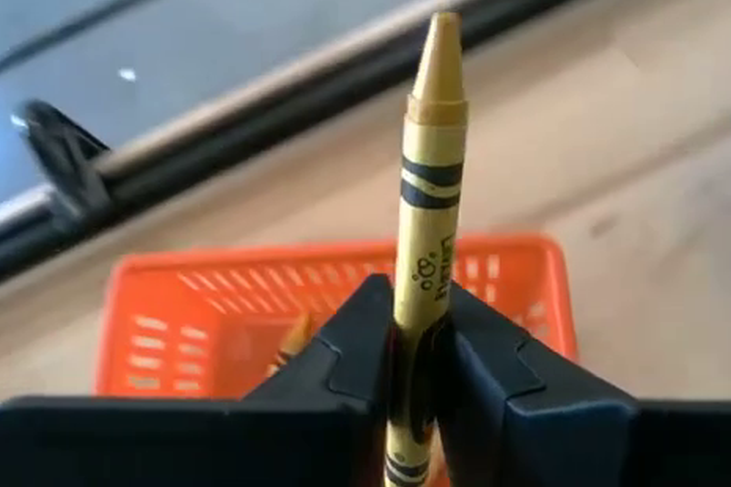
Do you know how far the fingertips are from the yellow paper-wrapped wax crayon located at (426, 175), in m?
The fingertips are 0.045 m from the yellow paper-wrapped wax crayon located at (426, 175).
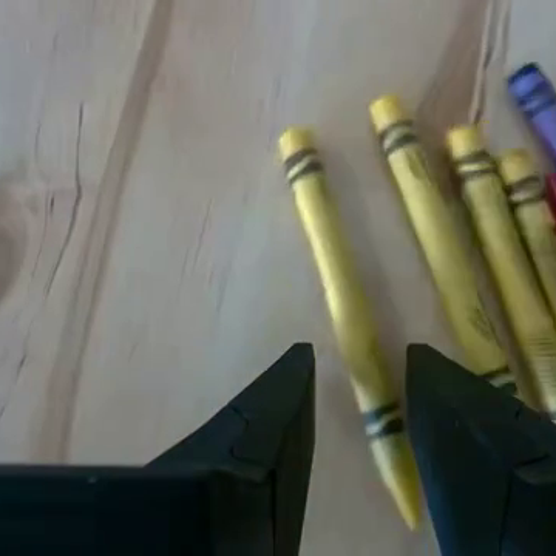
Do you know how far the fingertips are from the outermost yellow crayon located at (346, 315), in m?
The fingertips are 0.012 m from the outermost yellow crayon located at (346, 315).
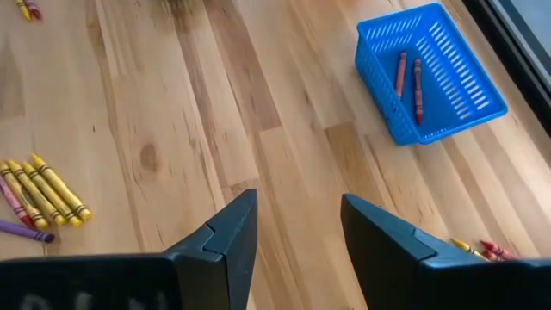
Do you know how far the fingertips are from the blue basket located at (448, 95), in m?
The fingertips are 0.323 m from the blue basket located at (448, 95).
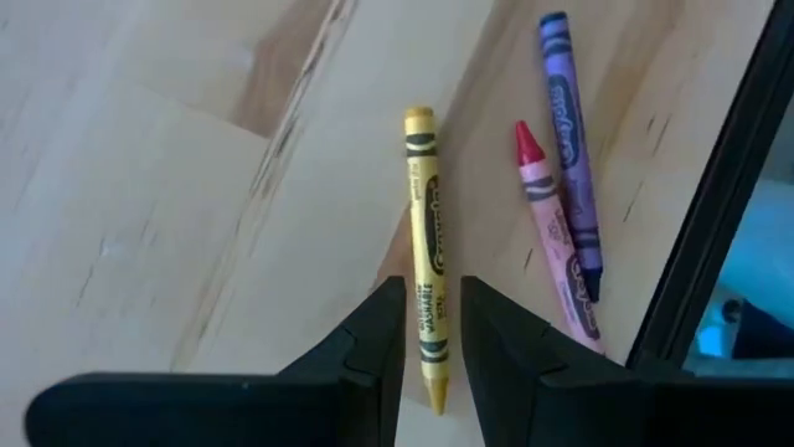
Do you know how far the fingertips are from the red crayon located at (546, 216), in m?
The fingertips are 0.045 m from the red crayon located at (546, 216).
